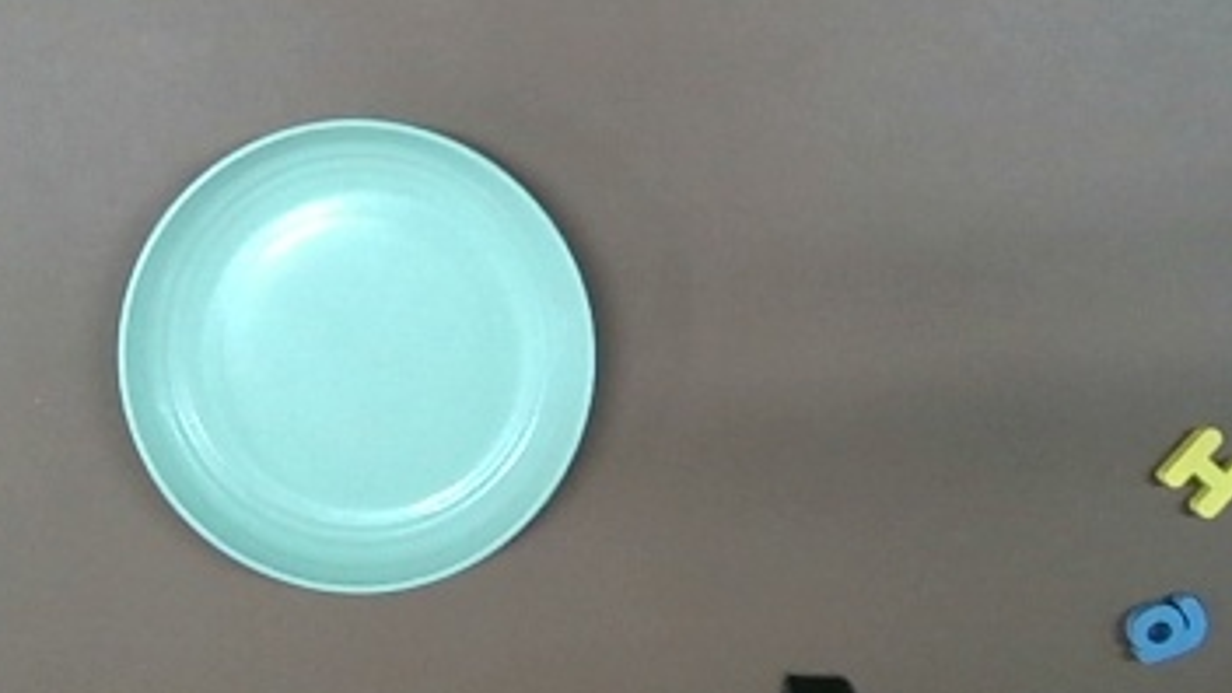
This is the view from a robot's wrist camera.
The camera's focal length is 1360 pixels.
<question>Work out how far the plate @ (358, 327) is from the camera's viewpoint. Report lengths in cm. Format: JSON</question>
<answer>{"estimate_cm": 59}</answer>
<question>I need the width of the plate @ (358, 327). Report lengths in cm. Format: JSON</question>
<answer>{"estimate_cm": 20}</answer>
